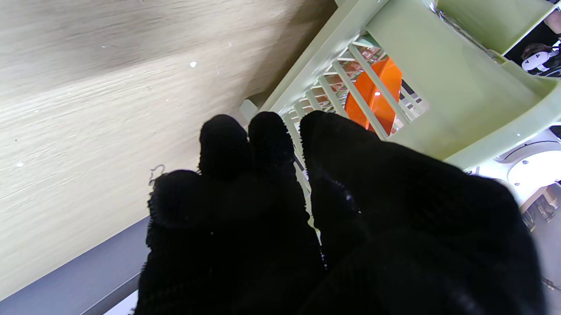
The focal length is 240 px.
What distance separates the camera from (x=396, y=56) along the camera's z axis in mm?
186

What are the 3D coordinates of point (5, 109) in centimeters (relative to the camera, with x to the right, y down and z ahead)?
(-17.0, -2.8, 14.2)

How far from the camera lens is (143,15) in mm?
147

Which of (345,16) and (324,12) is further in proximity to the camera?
(324,12)

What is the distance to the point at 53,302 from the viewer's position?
16.06 inches

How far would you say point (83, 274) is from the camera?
0.43 meters

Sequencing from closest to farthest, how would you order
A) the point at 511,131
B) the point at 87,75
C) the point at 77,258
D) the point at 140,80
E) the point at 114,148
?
the point at 511,131
the point at 87,75
the point at 140,80
the point at 114,148
the point at 77,258

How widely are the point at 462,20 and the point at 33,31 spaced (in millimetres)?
378

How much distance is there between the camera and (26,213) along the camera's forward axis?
23.5 cm

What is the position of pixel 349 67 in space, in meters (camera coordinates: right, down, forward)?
(0.068, -0.091, 0.246)

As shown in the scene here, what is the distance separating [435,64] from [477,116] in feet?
0.15

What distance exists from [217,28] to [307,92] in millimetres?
105

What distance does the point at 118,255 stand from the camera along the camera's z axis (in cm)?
46.3

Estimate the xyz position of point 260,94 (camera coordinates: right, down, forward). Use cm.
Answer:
(-3.3, -8.5, 33.4)

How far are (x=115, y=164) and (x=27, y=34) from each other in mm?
169

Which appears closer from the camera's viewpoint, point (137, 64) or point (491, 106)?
point (491, 106)

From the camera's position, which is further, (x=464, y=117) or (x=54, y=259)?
(x=54, y=259)

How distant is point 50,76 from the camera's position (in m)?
0.14

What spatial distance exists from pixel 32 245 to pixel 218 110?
0.29 metres

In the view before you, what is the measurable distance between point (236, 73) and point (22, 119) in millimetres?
173

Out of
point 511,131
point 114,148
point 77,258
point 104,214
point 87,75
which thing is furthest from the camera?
point 77,258

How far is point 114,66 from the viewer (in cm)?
16.4

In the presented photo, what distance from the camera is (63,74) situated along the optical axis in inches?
5.78
